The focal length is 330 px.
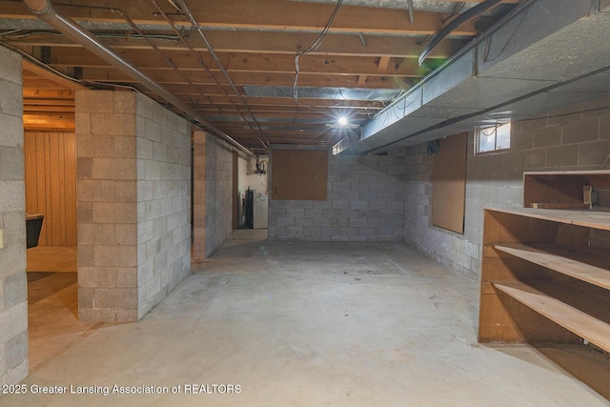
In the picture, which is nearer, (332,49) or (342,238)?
(332,49)

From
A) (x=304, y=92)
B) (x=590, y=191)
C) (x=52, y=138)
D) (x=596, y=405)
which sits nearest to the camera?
(x=596, y=405)

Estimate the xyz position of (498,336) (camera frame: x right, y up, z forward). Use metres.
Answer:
(1.54, -1.06, 2.60)

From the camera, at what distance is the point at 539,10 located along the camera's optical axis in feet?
4.82

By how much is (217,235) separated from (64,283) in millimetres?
2658

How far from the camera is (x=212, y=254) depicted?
5.69 metres

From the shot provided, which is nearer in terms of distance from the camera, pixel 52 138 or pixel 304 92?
pixel 304 92

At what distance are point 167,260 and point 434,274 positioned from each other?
3.47 metres

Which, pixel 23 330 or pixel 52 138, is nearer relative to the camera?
pixel 23 330

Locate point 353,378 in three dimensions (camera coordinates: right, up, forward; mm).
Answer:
(313, -1139, 2123)

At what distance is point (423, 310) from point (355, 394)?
1.57 m

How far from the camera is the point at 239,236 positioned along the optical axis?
7543mm

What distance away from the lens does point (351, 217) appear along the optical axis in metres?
7.11

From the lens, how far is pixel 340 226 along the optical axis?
7.12m

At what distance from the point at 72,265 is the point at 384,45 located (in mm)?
5077

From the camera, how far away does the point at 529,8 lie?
1522mm

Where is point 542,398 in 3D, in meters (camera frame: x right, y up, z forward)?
(1.42, -1.17, 1.95)

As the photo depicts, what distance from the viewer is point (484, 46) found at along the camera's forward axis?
73.5 inches

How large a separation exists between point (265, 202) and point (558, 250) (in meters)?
7.14

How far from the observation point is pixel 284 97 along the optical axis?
10.9ft

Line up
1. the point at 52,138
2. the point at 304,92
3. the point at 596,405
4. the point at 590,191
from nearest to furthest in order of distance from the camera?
the point at 596,405
the point at 590,191
the point at 304,92
the point at 52,138

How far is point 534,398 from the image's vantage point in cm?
195

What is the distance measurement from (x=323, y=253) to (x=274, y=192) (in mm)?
1934
